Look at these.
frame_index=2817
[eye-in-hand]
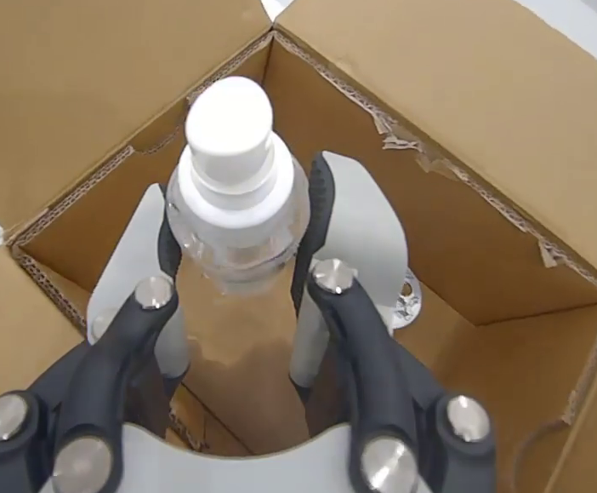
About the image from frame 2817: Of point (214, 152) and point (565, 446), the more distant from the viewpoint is point (565, 446).
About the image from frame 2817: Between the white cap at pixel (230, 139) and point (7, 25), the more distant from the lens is point (7, 25).
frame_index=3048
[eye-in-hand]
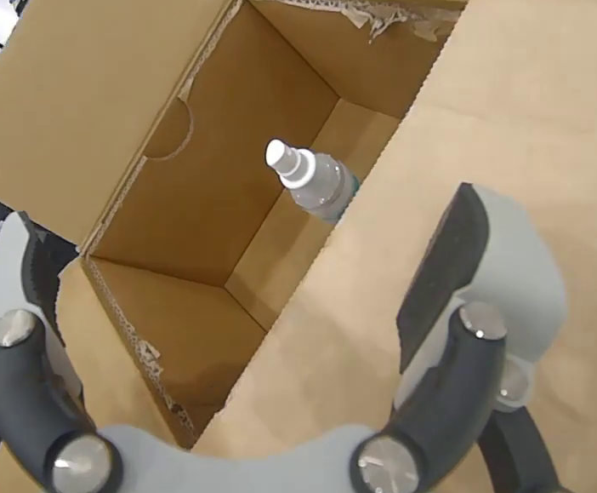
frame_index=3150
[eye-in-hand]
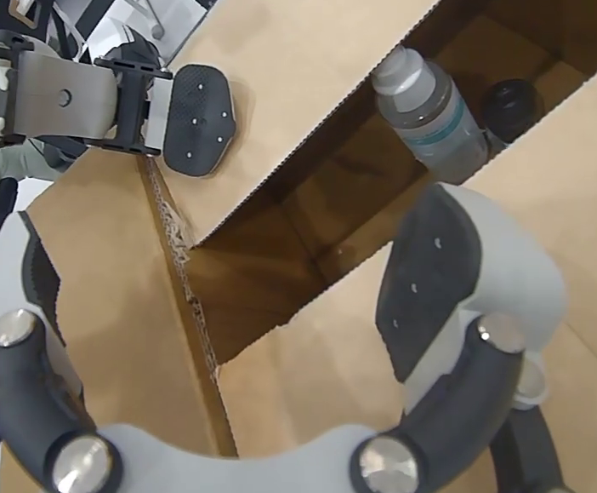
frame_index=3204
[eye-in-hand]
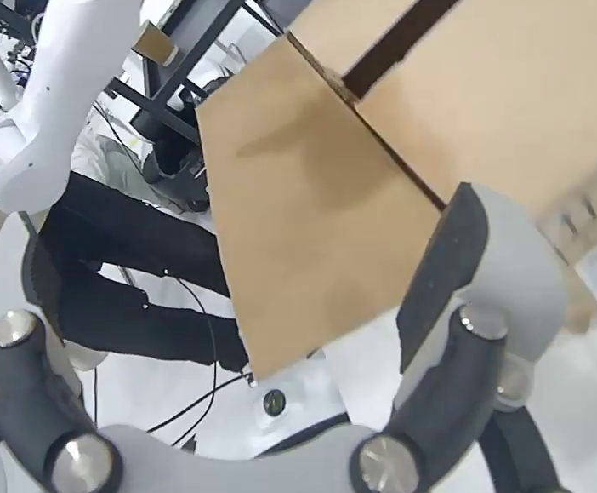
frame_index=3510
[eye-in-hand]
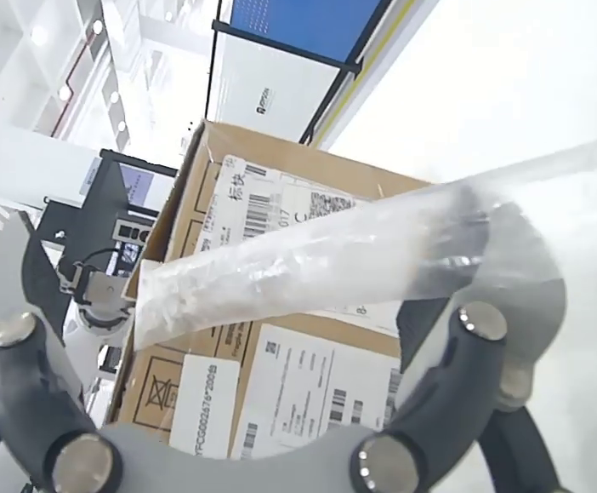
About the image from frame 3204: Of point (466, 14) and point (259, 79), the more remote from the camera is point (259, 79).
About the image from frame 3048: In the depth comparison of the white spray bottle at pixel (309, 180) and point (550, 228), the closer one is point (550, 228).
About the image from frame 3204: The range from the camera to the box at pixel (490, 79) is 203 millimetres.
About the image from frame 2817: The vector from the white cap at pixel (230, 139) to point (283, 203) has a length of 22 millimetres.
